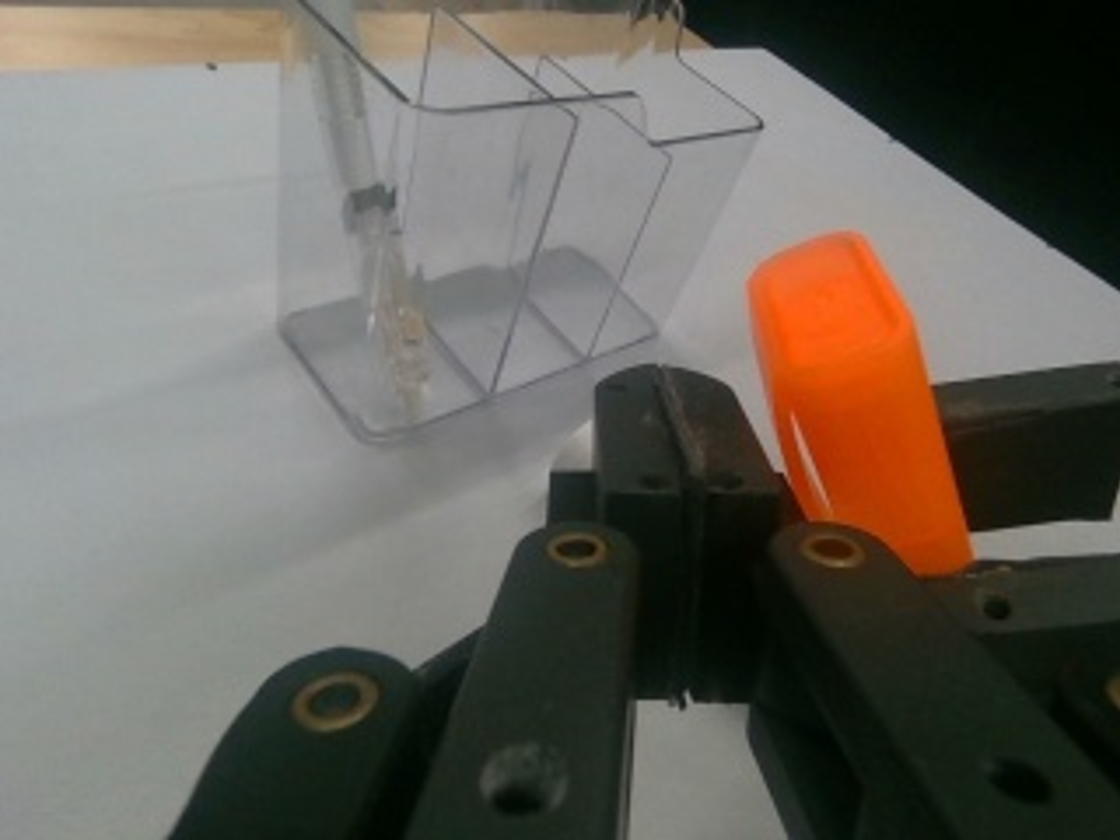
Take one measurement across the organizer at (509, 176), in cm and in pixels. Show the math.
Real size ≈ 13.2 cm
Edge pixels: (281, 220), (715, 220)
Size in pixels = 715 − 281 = 434 px
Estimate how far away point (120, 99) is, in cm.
29.7
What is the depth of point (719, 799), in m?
0.18
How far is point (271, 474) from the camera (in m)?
0.20
